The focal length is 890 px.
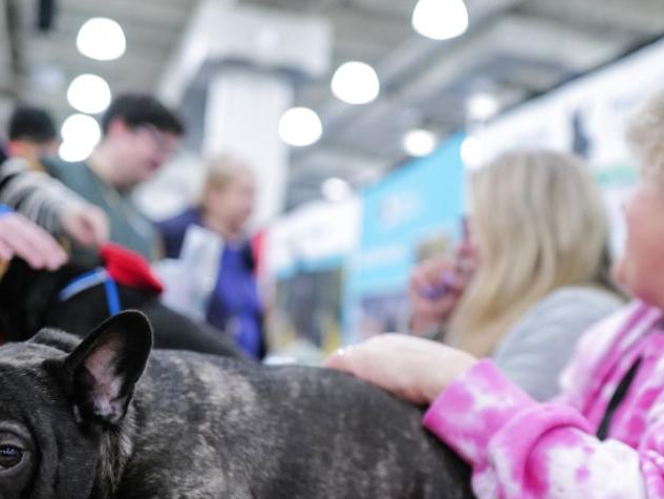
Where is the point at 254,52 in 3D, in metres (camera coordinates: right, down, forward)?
(-0.79, -1.99, 9.04)

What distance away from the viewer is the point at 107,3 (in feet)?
35.4

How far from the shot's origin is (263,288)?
6008mm

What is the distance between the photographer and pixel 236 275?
4.62 m

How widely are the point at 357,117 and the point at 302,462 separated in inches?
544

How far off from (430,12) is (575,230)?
487 centimetres

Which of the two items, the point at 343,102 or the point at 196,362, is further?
the point at 343,102

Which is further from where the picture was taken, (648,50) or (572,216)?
(648,50)

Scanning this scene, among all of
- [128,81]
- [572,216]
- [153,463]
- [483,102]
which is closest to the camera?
[153,463]

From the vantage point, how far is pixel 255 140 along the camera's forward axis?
9941 mm

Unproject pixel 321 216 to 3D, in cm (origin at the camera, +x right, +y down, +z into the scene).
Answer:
(-10, -30, 824)

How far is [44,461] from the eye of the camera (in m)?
1.01

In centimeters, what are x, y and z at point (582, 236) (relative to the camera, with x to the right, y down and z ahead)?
(69, -3, 244)

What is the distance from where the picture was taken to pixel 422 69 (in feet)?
39.4

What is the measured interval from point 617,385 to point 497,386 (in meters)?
0.41

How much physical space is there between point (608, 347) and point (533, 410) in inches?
19.1

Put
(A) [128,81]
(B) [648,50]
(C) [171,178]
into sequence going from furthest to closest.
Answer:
(C) [171,178], (A) [128,81], (B) [648,50]

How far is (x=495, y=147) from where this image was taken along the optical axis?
4496mm

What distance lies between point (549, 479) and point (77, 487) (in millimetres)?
673

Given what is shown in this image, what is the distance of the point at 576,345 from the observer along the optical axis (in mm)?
2048

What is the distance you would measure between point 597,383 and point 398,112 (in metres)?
12.7

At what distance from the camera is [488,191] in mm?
2522

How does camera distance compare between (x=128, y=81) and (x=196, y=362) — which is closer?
(x=196, y=362)
